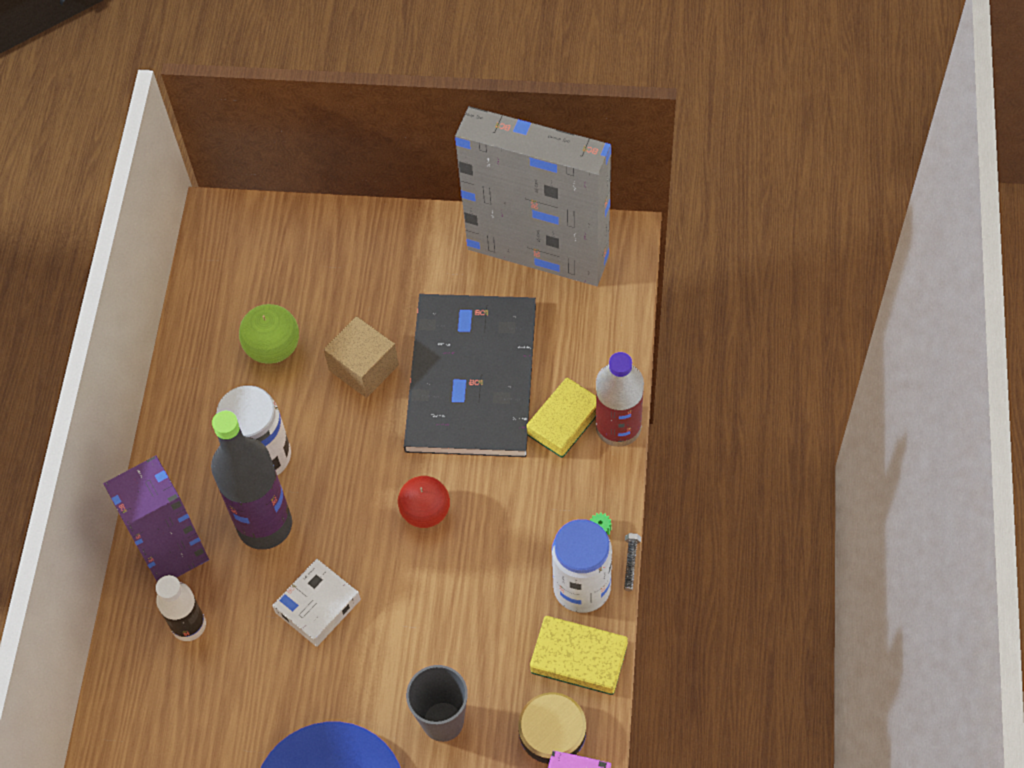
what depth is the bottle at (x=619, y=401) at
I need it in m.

2.33 m

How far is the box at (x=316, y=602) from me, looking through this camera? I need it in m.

2.32 m

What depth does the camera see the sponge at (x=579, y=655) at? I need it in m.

2.27 m

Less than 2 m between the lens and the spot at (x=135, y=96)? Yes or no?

No

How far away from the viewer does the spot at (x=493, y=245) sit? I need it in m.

2.57 m

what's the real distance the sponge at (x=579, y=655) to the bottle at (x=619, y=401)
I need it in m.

0.33 m

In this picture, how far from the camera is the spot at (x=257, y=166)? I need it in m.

2.75 m

